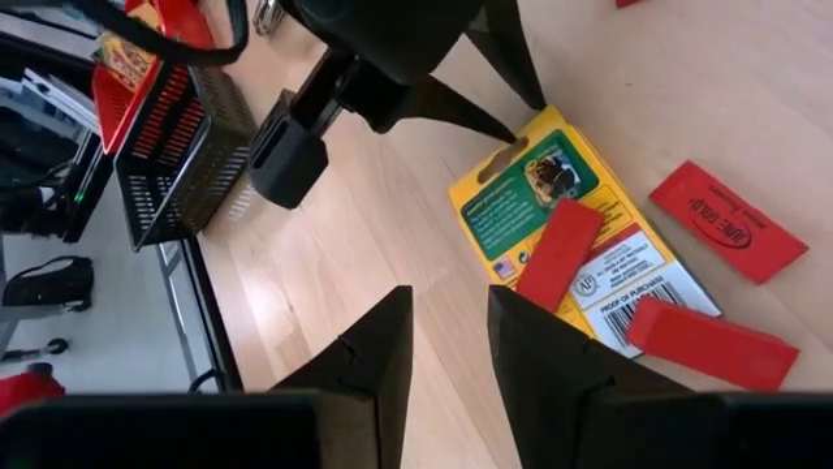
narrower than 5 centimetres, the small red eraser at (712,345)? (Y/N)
Y

